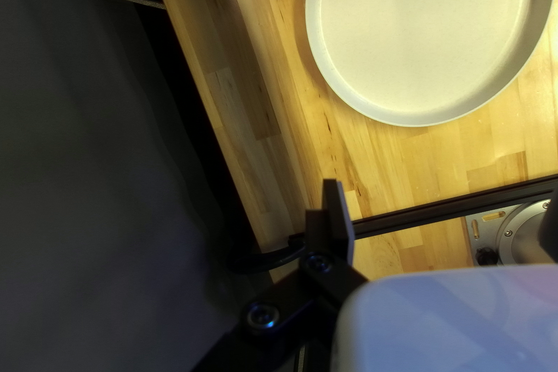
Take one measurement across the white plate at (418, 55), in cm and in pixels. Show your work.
True size ≈ 22.9 cm
Opposite edges: (316, 63), (525, 63)
Size in pixels = 525 − 316 = 209 px
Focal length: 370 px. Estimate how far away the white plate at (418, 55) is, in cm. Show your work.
Depth = focal length × true size ÷ size in pixels = 370 × 22.9 ÷ 209 = 40.5 cm
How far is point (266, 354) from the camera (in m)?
0.089
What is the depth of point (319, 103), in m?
0.447
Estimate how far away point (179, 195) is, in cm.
55.8
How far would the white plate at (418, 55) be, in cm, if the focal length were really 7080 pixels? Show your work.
Depth = focal length × true size ÷ size in pixels = 7080 × 22.9 ÷ 209 = 775.8 cm
